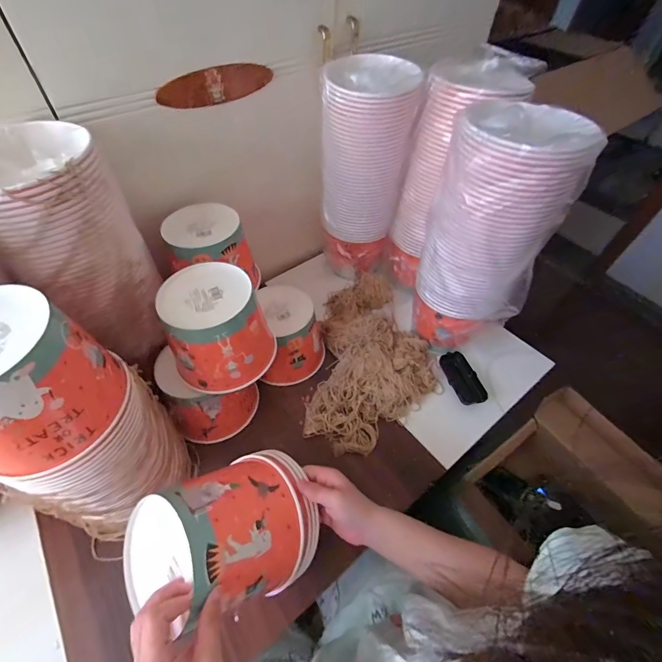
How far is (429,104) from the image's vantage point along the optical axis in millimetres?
559

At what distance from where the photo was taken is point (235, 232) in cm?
58.0

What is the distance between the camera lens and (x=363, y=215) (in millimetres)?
727

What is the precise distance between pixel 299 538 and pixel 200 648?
14.0 centimetres

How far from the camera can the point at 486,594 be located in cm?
41.3

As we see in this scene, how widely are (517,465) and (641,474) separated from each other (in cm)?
32.1

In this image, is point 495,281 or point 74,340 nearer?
point 74,340

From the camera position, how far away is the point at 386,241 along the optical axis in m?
0.785

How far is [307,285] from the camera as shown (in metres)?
0.949

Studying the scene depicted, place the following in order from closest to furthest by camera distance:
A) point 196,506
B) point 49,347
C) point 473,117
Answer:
point 49,347
point 196,506
point 473,117

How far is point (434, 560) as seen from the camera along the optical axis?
42.8 centimetres

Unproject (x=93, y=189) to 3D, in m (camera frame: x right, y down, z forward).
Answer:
(-0.278, -0.166, 0.397)

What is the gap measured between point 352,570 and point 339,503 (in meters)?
0.250

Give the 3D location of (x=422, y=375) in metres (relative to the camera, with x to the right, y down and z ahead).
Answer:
(0.174, 0.083, 0.691)

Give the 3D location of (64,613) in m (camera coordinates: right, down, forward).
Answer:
(-0.359, 0.379, 0.477)

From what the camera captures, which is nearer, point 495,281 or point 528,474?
point 495,281

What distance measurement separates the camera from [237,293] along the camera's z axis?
0.486 metres

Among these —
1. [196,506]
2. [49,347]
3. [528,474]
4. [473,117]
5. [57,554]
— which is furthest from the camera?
[528,474]

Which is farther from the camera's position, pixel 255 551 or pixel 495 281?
pixel 495 281

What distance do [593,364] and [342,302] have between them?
0.563m

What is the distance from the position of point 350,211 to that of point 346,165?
9.6 cm

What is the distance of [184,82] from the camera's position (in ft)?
1.658

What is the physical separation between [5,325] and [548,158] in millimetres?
602
